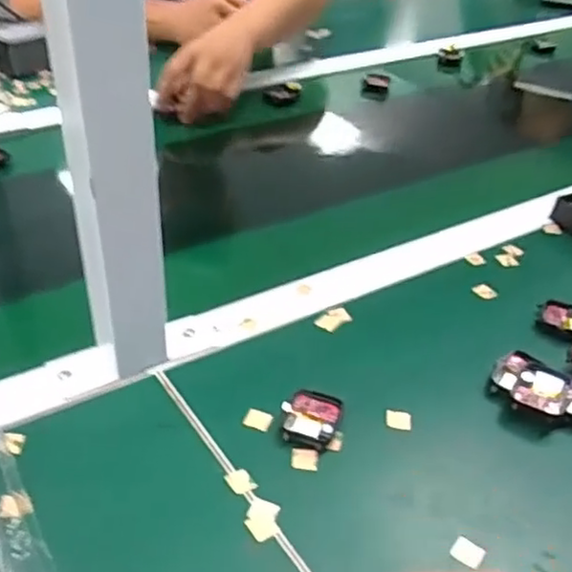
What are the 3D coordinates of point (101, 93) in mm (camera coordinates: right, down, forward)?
(-96, -98, 354)

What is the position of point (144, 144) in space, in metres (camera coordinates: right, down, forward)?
(-0.079, -0.077, 0.380)

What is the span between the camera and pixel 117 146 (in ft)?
1.223

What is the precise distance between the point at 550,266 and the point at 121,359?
40.0 centimetres

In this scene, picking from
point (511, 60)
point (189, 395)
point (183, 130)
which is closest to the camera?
point (189, 395)

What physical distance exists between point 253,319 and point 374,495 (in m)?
0.183

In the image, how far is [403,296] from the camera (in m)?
0.568

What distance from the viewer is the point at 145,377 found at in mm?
470

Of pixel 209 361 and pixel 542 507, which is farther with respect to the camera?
pixel 209 361

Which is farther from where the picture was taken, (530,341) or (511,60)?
(511,60)

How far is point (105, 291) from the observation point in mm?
424

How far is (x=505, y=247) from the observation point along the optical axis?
0.639 m

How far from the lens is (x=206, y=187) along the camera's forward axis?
4.047 feet

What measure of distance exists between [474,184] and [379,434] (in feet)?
1.496

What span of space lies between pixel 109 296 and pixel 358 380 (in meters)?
0.190

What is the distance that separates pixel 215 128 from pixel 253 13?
0.561 feet

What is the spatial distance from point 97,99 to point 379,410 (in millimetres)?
269

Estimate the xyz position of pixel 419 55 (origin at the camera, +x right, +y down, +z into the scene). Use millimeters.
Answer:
(205, -349, 1088)

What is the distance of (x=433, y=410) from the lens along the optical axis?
46.4 cm

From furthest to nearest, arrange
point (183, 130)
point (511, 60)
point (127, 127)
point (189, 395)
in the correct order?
point (511, 60) → point (183, 130) → point (189, 395) → point (127, 127)

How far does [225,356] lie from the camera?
492 millimetres

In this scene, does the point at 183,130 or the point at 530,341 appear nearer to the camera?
the point at 530,341

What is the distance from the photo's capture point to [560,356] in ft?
1.664
